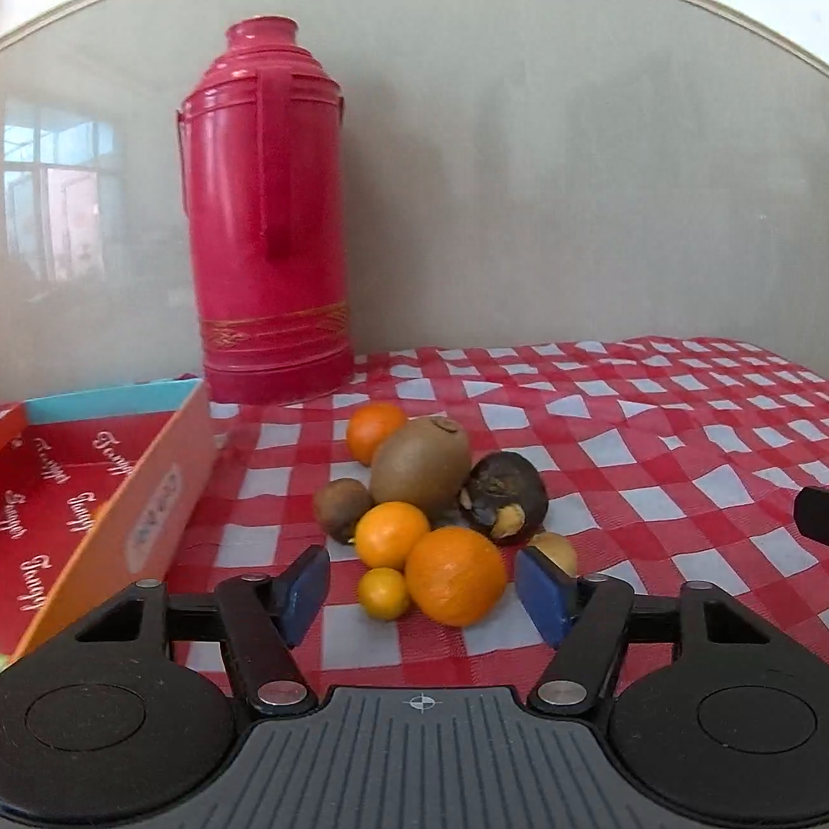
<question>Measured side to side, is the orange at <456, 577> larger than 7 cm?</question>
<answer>No.</answer>
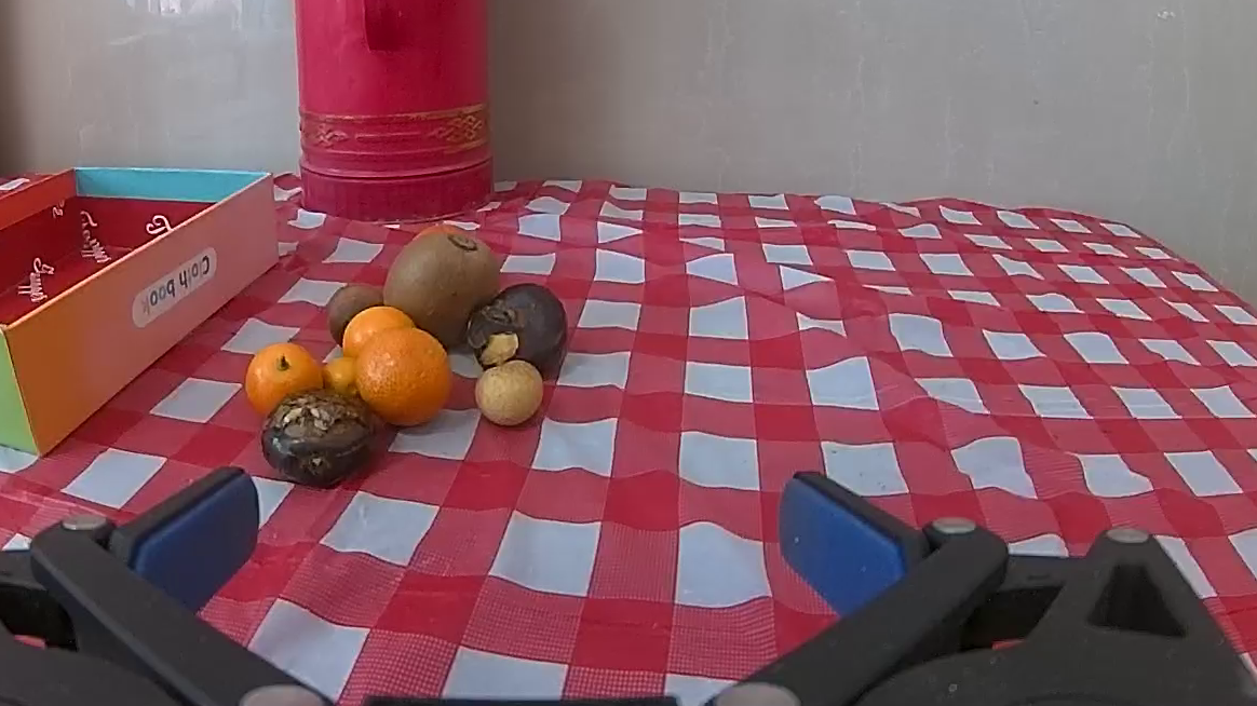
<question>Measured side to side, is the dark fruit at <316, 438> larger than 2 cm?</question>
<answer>Yes.</answer>
